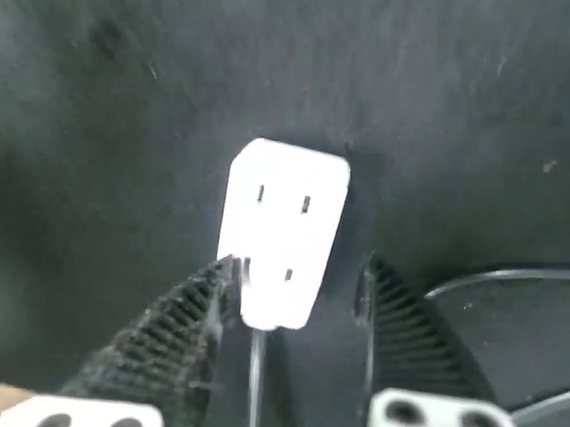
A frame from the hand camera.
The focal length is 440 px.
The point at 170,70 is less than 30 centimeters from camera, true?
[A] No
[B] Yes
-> [B]
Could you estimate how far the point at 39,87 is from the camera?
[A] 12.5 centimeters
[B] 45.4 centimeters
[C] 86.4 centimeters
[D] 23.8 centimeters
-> [A]
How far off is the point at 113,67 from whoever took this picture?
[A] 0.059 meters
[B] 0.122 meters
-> [B]
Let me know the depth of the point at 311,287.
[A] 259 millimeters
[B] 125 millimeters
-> [B]
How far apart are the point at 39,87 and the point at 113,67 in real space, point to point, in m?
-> 0.024 meters
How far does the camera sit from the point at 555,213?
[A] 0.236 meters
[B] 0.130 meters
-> [B]
